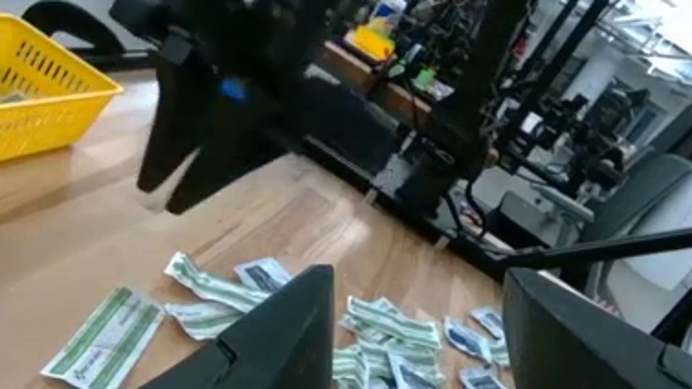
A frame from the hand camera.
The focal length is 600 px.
Q: Which side of centre would the pale green-striped strip packet located at (98, 356) appear on in a copy of this photo wrongly mirrored left-to-right twice, right or left?
A: left
Q: If the photo were mistakenly rotated 180 degrees and then flipped top-to-bottom, which side of centre would the pale green-striped strip packet located at (98, 356) be on, right or left?
A: right
